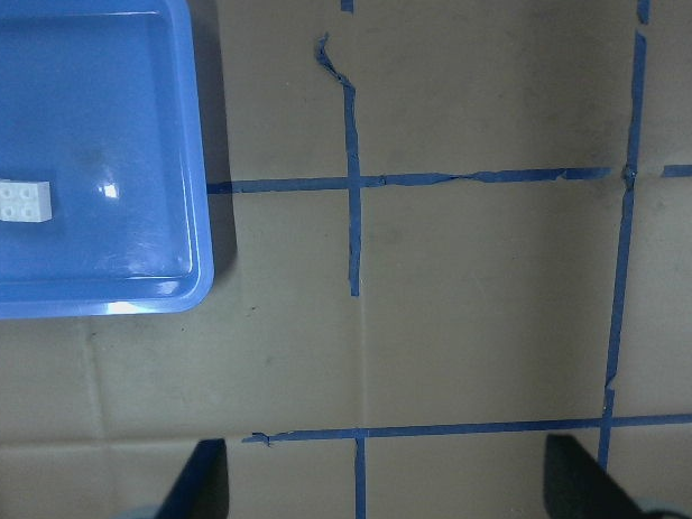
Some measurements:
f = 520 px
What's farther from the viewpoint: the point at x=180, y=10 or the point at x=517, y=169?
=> The point at x=517, y=169 is deeper.
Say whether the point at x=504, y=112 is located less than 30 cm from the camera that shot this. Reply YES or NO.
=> NO
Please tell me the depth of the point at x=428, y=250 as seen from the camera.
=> Estimated at 46.0 cm.
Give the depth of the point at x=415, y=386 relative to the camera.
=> It's roughly 49.1 cm from the lens.
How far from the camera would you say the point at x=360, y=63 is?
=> About 42.1 cm.
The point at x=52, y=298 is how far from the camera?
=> The camera is 44.3 cm from the point at x=52, y=298.
